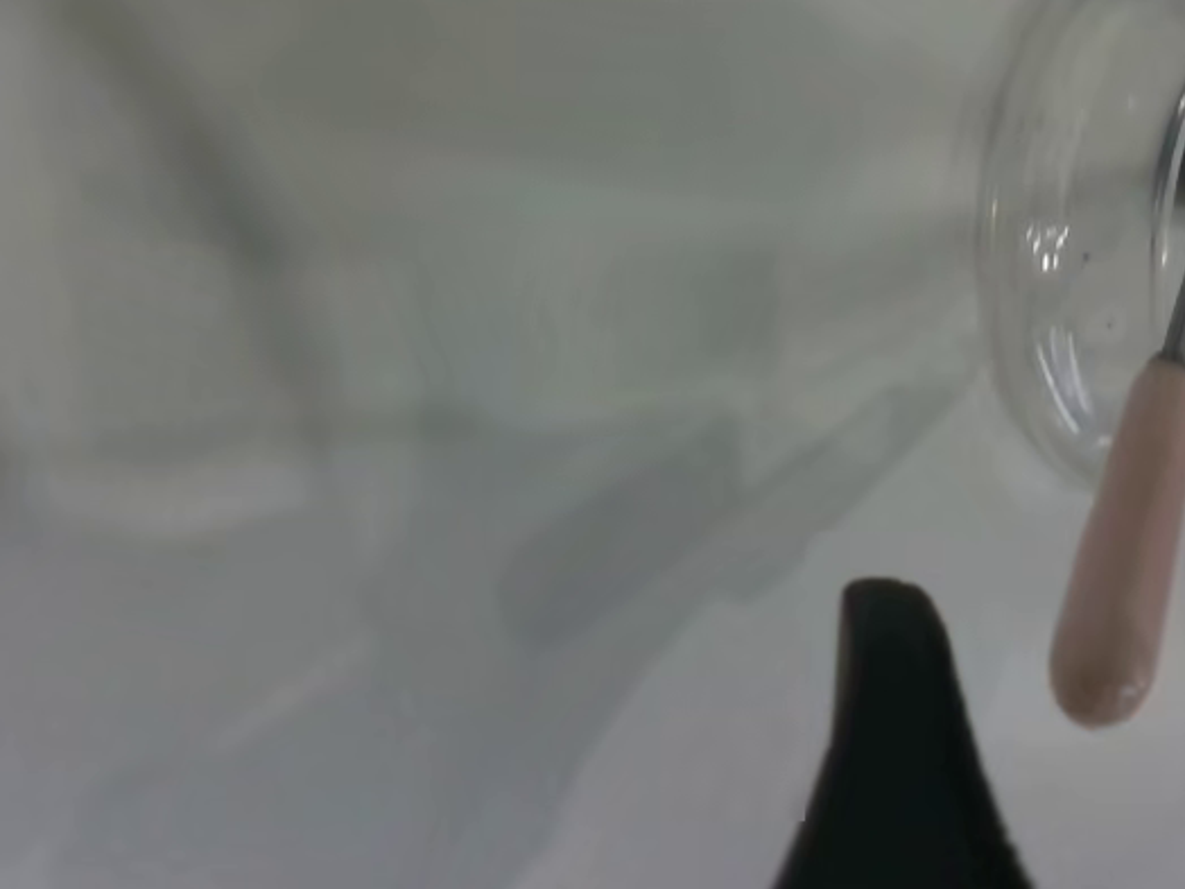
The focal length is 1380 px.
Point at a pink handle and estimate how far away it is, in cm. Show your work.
Position in the image: (1109, 627)
Edge pixels: (1084, 533), (1174, 553)
Apparent span = sqrt((1174 - 1084)**2 + (553 - 533)**2) = 92 px
Actual span ~ 1.0 cm
Depth = focal length * actual span / apparent span = 1380 * 1.0 / 92 = 15.0 cm
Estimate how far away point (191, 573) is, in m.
0.132
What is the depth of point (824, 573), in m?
0.195
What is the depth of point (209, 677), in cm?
13.4
